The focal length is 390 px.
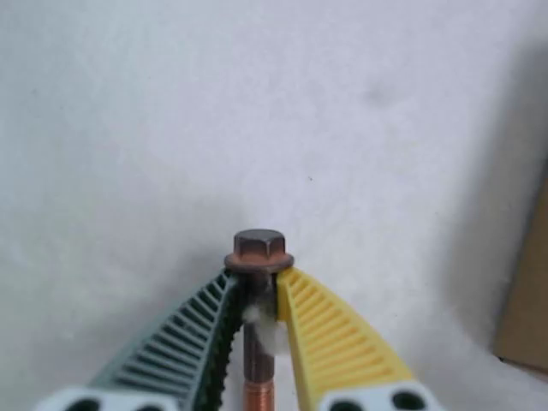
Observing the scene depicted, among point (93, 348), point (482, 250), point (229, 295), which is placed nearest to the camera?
point (229, 295)

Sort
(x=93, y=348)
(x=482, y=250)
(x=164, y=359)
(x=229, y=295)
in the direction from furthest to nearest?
(x=482, y=250), (x=93, y=348), (x=229, y=295), (x=164, y=359)

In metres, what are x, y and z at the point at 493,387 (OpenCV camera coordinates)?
(0.090, 0.074, 0.159)

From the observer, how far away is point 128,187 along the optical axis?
15.7cm

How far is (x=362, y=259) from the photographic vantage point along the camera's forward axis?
16.4 cm

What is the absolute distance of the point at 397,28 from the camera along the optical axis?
0.197m

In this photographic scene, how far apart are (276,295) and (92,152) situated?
0.098m

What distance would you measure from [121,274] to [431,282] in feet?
0.418

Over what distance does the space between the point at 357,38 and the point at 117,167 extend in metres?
0.129

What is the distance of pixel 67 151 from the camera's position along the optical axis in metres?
0.157

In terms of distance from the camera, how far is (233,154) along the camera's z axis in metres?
0.167

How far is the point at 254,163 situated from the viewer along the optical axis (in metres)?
0.168

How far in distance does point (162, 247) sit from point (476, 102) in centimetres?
16.4

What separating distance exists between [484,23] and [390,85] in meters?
0.070

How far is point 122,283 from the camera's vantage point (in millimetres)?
148

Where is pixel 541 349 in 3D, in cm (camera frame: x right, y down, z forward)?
(9.3, 5.0, 13.4)

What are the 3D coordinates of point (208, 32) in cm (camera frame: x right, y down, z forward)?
(-3.1, -8.0, 18.0)

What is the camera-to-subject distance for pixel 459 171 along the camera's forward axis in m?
0.181

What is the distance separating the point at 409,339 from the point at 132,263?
0.115 metres

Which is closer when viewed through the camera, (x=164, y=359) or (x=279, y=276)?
(x=164, y=359)

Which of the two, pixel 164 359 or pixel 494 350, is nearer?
pixel 164 359

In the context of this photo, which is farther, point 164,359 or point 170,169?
point 170,169

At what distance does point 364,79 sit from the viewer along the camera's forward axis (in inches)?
7.34
